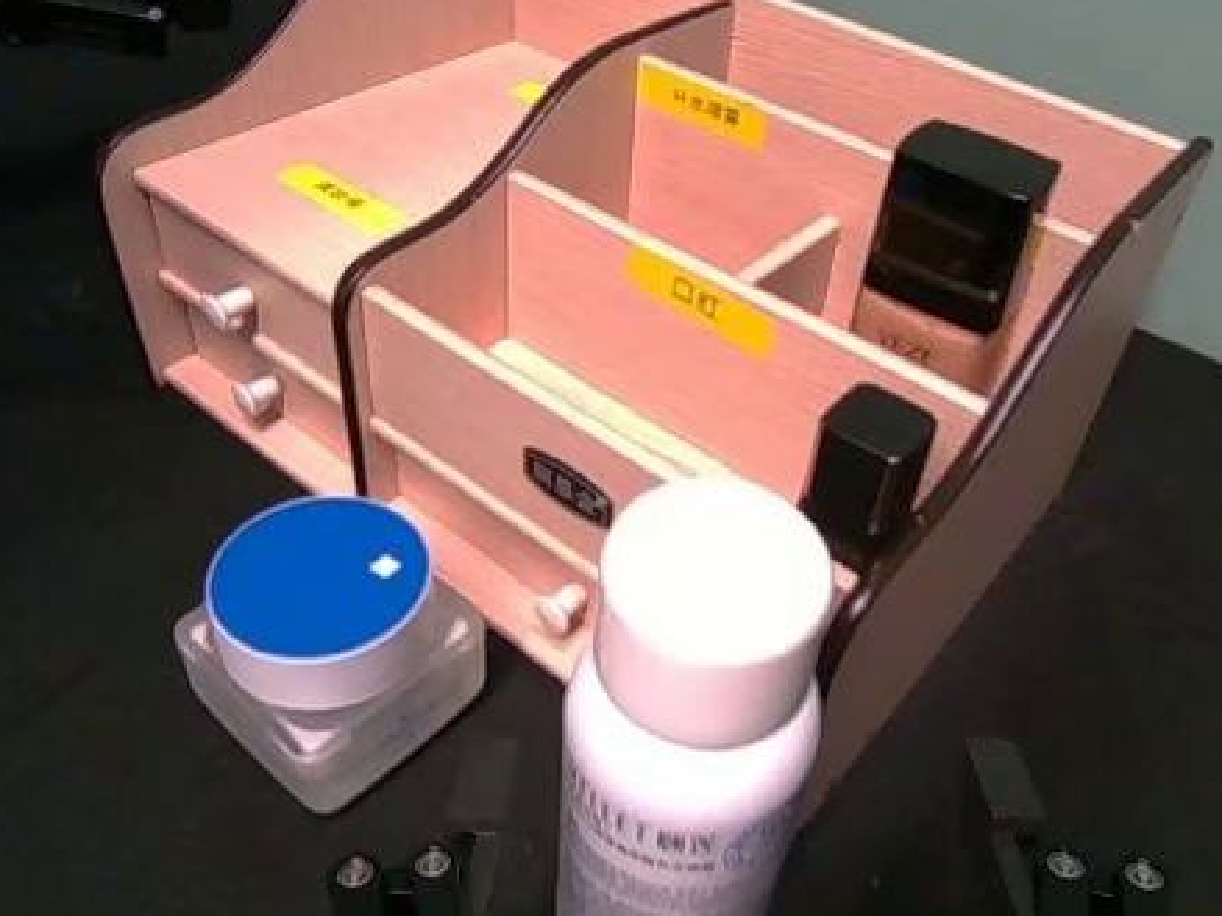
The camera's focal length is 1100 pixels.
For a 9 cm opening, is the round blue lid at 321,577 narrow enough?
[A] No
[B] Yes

B

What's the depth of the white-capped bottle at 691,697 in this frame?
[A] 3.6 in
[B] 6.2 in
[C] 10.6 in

B

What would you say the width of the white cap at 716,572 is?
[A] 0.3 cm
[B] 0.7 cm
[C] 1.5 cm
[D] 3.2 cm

D

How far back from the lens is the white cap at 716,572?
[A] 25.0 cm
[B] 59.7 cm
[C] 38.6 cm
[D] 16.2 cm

D

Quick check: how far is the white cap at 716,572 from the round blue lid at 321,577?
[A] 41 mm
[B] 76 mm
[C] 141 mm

C

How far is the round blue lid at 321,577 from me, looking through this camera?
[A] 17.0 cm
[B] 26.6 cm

B

